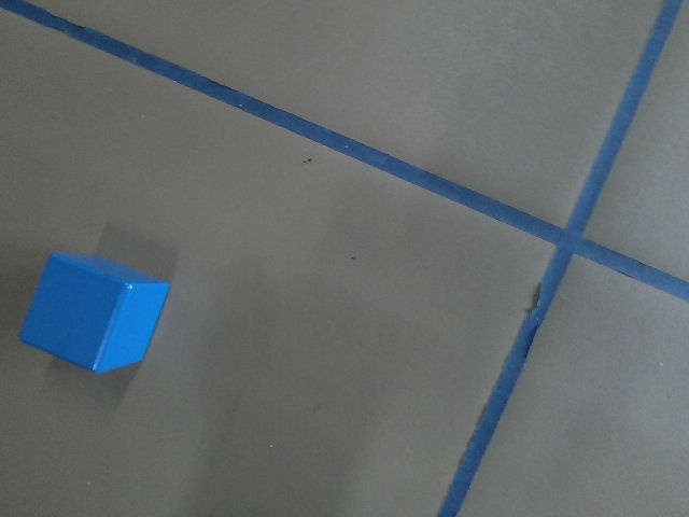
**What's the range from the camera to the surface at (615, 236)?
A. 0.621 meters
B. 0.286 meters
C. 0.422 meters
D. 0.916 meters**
B. 0.286 meters

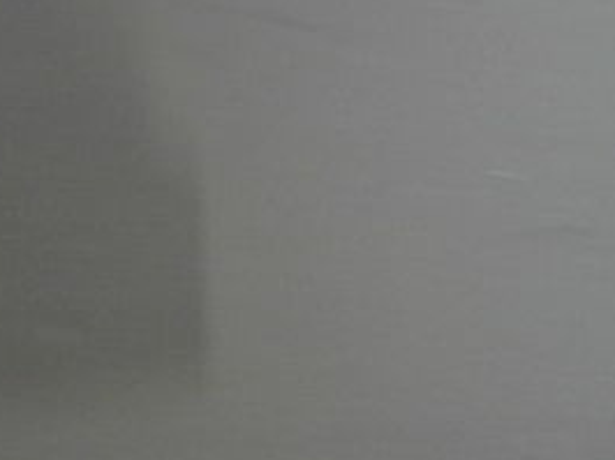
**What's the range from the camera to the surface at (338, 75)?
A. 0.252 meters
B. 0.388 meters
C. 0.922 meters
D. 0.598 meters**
A. 0.252 meters

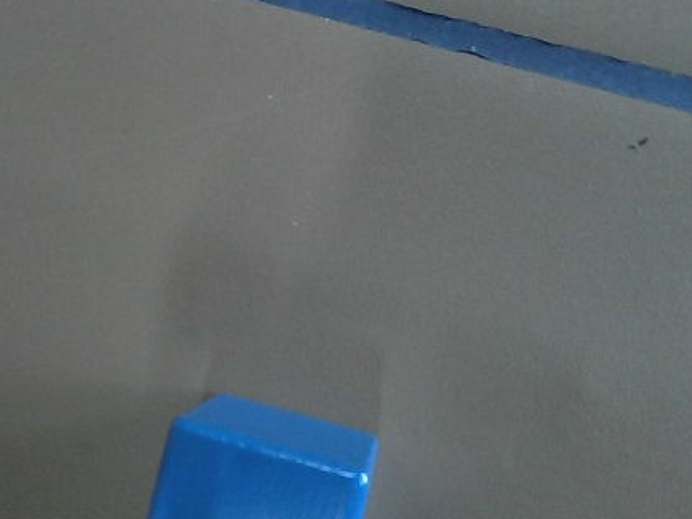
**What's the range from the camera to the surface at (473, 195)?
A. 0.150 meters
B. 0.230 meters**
B. 0.230 meters

